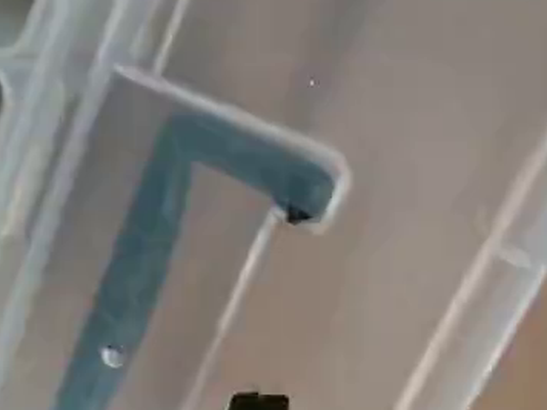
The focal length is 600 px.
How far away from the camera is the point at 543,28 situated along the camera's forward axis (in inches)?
8.84

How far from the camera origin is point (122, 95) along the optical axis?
22.0 cm

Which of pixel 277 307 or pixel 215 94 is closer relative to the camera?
pixel 215 94

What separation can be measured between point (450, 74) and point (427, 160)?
0.03 meters

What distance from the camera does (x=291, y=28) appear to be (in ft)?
0.72

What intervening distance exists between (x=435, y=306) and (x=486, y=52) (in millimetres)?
106

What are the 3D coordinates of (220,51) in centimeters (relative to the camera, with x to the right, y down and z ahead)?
(-1.9, -5.7, 22.2)

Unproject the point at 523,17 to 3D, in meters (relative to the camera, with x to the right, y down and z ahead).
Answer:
(0.095, -0.072, 0.223)

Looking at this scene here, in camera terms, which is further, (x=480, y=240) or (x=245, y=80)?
(x=480, y=240)

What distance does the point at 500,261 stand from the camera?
0.25 metres

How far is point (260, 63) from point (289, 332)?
0.11 m

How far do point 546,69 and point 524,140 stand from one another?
2.8 centimetres

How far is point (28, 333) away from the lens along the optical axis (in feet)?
0.77

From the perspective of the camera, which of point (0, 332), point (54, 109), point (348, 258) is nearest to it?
point (54, 109)

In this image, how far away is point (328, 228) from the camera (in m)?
0.24

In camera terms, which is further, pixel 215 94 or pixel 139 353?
pixel 139 353

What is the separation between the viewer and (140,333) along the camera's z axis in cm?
24.4

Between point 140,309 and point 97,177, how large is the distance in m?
0.06

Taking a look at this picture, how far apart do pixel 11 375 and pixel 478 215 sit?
0.20m

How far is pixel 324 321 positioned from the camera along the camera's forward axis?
9.87 inches

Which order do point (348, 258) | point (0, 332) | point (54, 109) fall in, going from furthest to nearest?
1. point (348, 258)
2. point (0, 332)
3. point (54, 109)

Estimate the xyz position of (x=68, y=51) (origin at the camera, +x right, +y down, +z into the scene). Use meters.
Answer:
(-0.069, -0.052, 0.204)

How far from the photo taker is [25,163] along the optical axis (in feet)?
0.64
